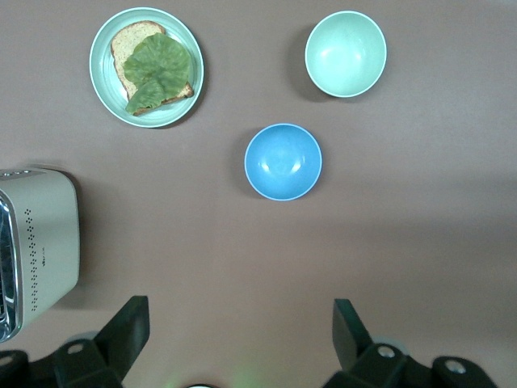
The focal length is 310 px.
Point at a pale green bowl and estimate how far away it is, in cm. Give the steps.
Position in the image: (345, 48)
Edge pixels: (305, 54), (386, 54)
Size in pixels = 386 − 305 = 81 px
True size ≈ 13.5 cm
Distance from the camera = focal length × true size ÷ size in pixels = 310 × 13.5 ÷ 81 = 51.7 cm
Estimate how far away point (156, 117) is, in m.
0.572
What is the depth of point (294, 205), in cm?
61.7
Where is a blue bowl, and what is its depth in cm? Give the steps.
Position in the image: (283, 158)
Edge pixels: (244, 162), (321, 162)
Size in pixels = 321 − 244 = 77 px
True size ≈ 13.7 cm
Distance from the camera = focal length × true size ÷ size in pixels = 310 × 13.7 ÷ 77 = 55.2 cm
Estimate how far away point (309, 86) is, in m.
0.574
